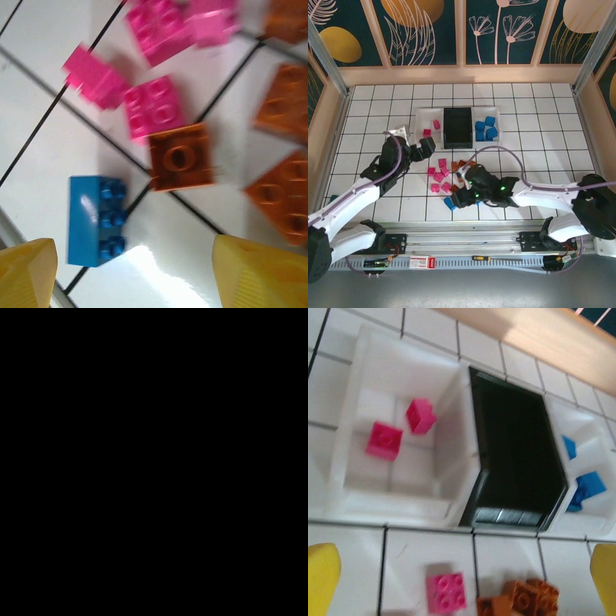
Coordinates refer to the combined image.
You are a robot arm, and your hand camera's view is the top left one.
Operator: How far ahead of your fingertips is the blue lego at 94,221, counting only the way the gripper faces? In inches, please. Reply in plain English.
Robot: In the gripper's forward direction, the gap from the tips to the blue lego at 94,221 measures 1.4 inches.
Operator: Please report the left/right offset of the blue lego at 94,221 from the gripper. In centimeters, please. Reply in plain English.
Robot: The arm's lateral step to align the jaws with the blue lego at 94,221 is 1.9 centimeters to the left.
